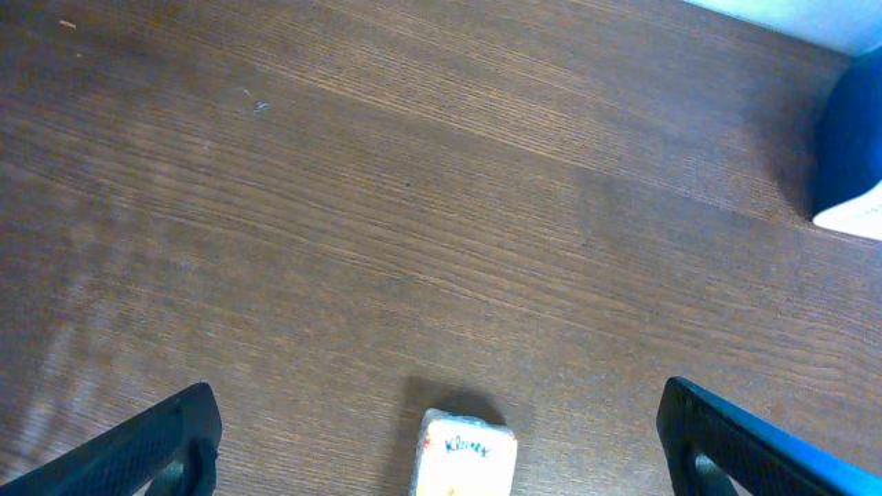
1. If we only count the gripper's forward direction, how far is the pale green packet from the fingertips in m? Return JSON.
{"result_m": 0.098}
2. In the gripper frame, where vertically is the pale green packet compared with the gripper's line of pointing in m? Return JSON. Use signs: + is up.
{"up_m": -0.132}
3. Should the hand be moved left or right to match up with the pale green packet? Return JSON.
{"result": "right"}
